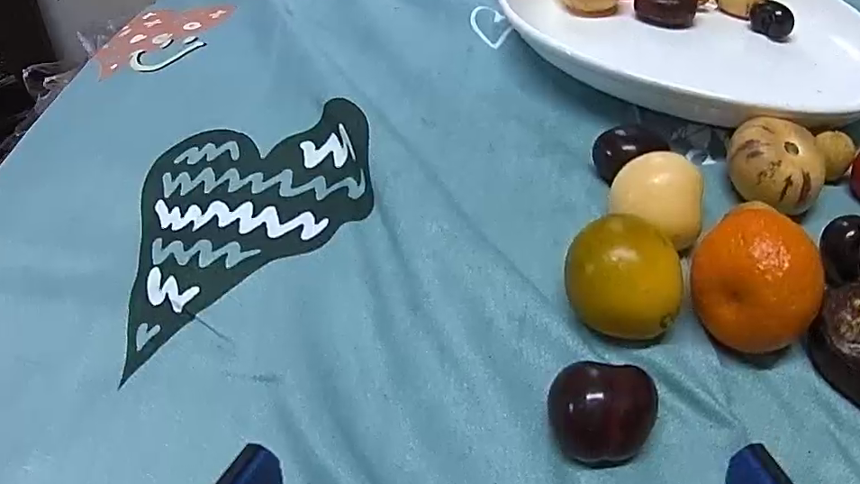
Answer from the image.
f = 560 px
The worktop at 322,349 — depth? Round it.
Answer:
About 18 centimetres.
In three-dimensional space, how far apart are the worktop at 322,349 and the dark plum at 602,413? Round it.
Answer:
About 10 centimetres.
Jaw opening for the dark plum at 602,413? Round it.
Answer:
About 3 centimetres.
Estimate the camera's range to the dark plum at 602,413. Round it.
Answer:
About 15 centimetres.
